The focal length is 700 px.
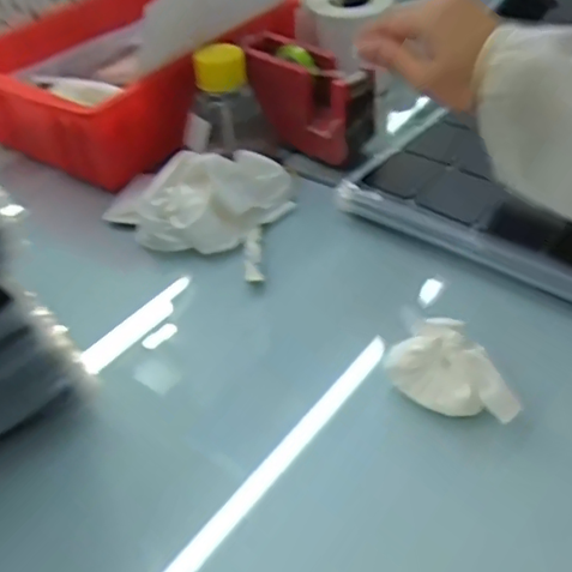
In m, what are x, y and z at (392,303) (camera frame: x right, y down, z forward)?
(0.195, 0.033, 1.270)

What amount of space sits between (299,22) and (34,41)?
280 mm

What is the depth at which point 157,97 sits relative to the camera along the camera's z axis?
57.4cm

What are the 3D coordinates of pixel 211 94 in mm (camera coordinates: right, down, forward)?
(-62, -160, 579)

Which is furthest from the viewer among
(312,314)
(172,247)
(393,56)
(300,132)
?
(312,314)

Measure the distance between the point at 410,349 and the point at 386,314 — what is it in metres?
0.91

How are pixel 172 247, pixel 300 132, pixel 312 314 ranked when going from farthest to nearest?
pixel 312 314
pixel 300 132
pixel 172 247

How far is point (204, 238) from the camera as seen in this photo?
0.53 meters

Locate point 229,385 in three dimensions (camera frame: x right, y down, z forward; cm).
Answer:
(-11.8, 20.9, 146.5)

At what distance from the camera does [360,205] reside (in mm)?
534

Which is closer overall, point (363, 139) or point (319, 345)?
point (363, 139)

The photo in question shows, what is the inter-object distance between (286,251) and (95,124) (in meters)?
0.76

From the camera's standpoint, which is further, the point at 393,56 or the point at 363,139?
the point at 363,139

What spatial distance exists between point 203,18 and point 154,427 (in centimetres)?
96.3

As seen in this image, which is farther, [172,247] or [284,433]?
[284,433]

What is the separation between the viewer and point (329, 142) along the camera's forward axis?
596 millimetres

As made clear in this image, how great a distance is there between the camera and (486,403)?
392 millimetres

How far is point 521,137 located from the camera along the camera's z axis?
16.43 inches

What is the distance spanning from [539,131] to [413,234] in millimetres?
130

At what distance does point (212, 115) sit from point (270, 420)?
0.97 metres

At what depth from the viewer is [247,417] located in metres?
1.48

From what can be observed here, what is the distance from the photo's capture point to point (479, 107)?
17.05 inches

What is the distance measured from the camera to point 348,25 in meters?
0.65
